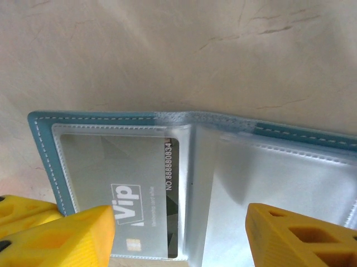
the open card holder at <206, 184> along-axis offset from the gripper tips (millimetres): 13
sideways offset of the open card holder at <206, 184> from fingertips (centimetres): right: 1.3
